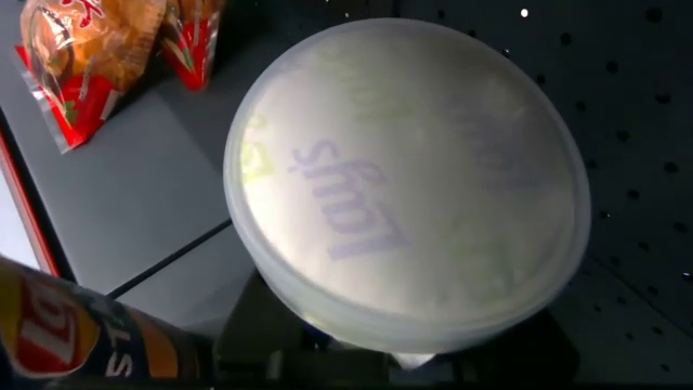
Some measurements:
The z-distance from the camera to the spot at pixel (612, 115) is 18 centimeters.
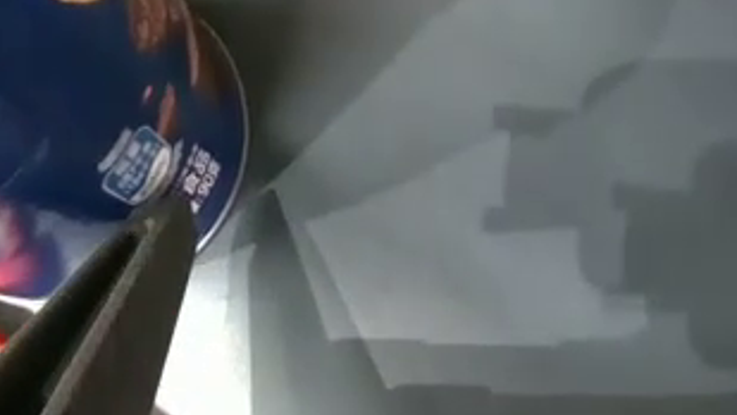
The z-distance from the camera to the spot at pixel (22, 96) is 10 centimeters.
